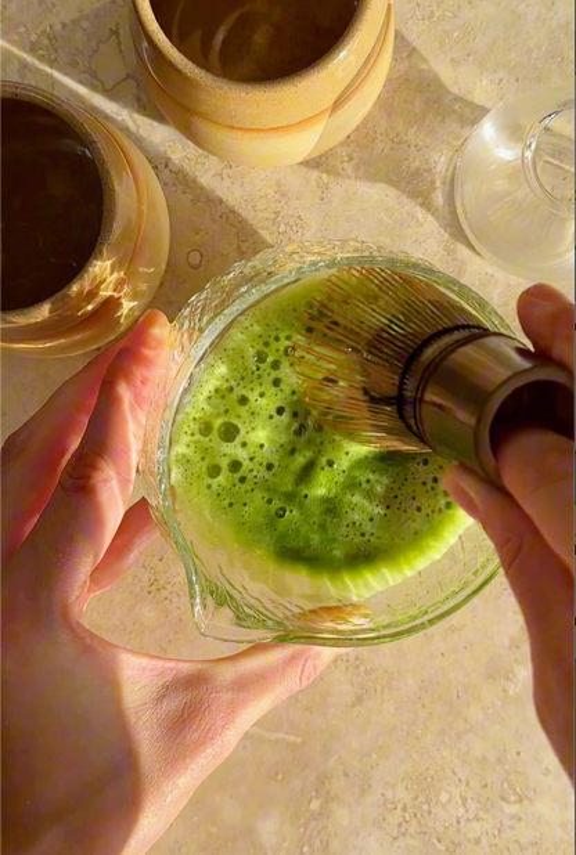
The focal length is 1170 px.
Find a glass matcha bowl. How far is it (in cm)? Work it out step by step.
Position in the image: (251, 567)
Opposite edges: (215, 280), (348, 645)
Apparent size = √((348 - 215)² + (645 - 280)²) = 388 px
Physical size ≈ 12.5 cm
Depth = focal length · physical size / apparent size = 1170 · 12.5 / 388 = 37.7 cm
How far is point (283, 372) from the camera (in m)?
0.378
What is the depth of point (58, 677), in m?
0.378
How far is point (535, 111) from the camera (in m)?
0.470
